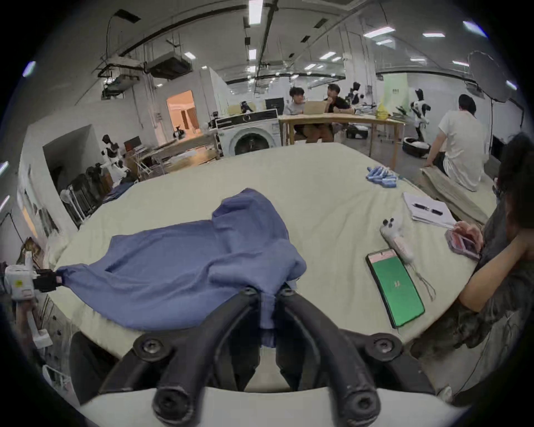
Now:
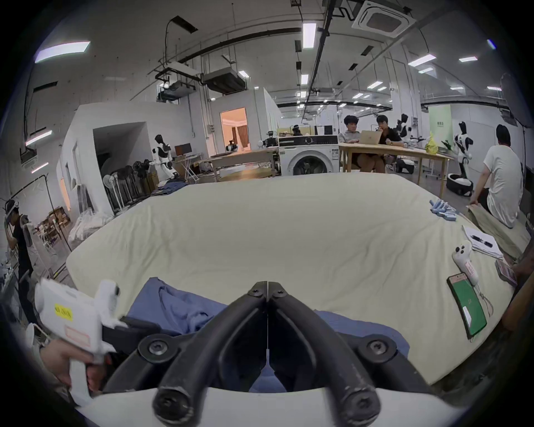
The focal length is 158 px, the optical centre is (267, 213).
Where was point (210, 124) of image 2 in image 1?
[157, 113]
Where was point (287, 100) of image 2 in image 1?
[237, 76]
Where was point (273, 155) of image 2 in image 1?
[216, 137]
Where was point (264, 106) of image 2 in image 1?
[211, 86]
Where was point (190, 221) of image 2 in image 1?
[132, 224]
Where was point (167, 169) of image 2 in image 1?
[118, 168]
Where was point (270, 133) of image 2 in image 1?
[215, 113]
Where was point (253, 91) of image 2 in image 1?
[199, 71]
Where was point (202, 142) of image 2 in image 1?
[151, 133]
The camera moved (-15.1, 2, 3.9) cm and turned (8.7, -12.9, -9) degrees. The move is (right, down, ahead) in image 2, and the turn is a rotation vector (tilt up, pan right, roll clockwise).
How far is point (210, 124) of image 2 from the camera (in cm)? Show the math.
Same point in image 1: (157, 113)
Lens distortion: too large to triangulate
Estimated depth ≈ 556.3 cm
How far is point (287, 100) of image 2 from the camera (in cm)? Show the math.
Same point in image 1: (237, 76)
Lens distortion: too large to triangulate
Estimated depth ≈ 626.3 cm
